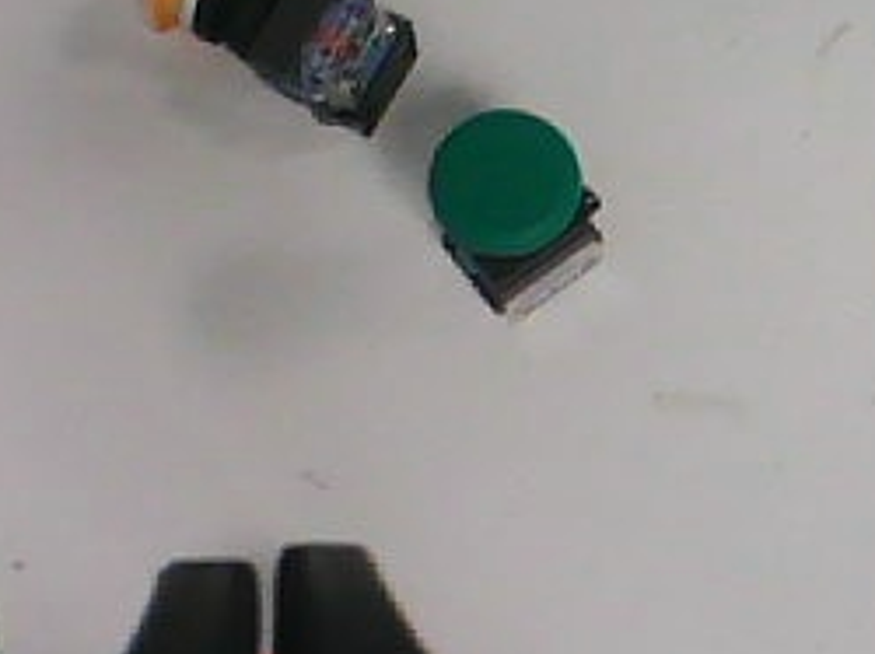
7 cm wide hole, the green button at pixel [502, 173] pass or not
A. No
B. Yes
B. Yes
